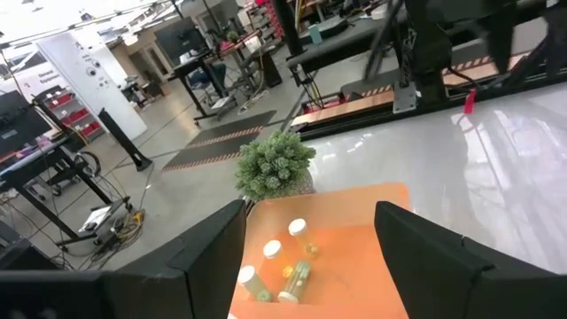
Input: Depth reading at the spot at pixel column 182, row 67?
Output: approximately 4.10 m
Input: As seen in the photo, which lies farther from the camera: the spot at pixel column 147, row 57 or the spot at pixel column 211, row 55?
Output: the spot at pixel column 147, row 57
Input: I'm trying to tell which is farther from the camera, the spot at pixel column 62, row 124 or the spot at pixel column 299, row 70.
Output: the spot at pixel column 62, row 124
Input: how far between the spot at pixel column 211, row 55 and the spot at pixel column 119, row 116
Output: approximately 2.07 m
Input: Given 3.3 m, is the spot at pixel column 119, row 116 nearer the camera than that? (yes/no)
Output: no
